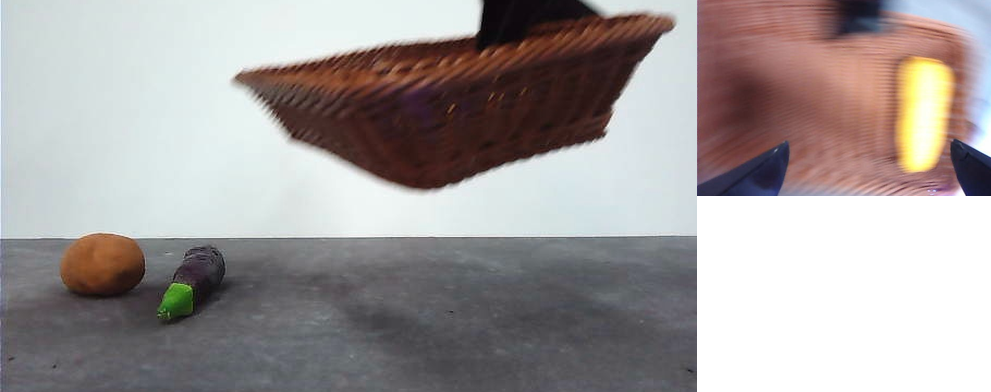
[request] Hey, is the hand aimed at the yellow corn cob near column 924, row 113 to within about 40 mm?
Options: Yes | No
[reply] No
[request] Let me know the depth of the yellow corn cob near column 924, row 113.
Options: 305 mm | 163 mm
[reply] 305 mm
